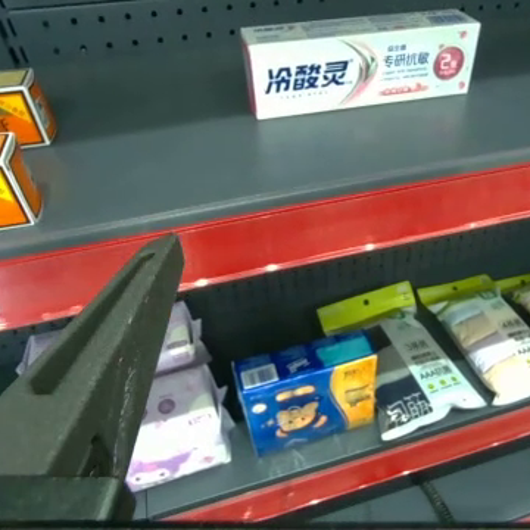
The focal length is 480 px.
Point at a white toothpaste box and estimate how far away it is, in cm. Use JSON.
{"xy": [327, 65], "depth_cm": 37.5}
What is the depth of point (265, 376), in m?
0.534
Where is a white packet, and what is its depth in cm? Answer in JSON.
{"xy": [517, 365], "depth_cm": 68.0}
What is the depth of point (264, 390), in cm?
52.8
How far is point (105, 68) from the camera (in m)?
0.492
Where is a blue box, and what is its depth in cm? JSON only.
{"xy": [308, 383], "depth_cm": 54.1}
